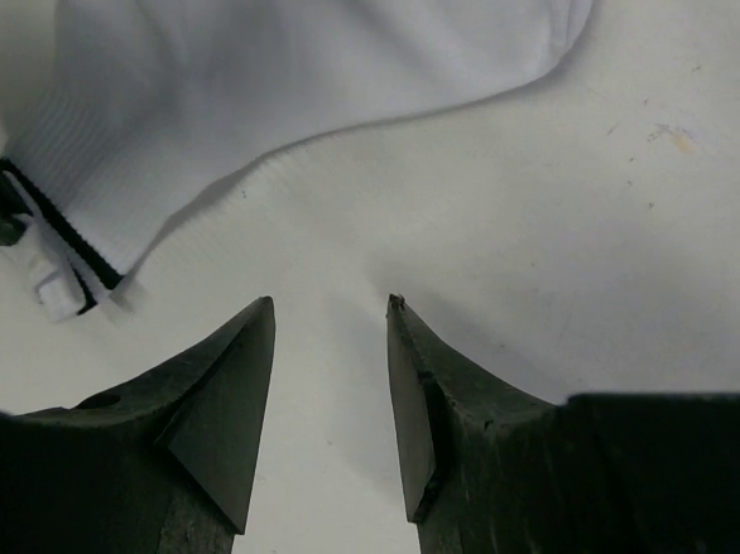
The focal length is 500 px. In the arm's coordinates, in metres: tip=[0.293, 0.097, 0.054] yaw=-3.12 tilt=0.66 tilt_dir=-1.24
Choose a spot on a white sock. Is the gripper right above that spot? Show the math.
White sock: pixel (205, 58)
Spot straight below the gripper: (362, 266)
Error right in the image ≈ -0.060 m
Error up in the image ≈ 0.078 m
Image right, in the arm's axes = (cos(yaw), sin(yaw)) = (cos(-3.12), sin(-3.12)) = (-1.000, -0.022)
Image up, in the arm's axes = (-sin(yaw), cos(yaw)) = (0.022, -1.000)
Move = error right * image right + error up * image up = -0.060 * (-1.000, -0.022) + 0.078 * (0.022, -1.000) = (0.062, -0.077) m
Target = tip + move = (0.293, 0.097) + (0.062, -0.077) = (0.355, 0.020) m
Length of the move = sqrt(0.062^2 + (-0.077)^2) = 0.099 m
Lined up (within 0.02 m)? 0.099 >= 0.02, so no
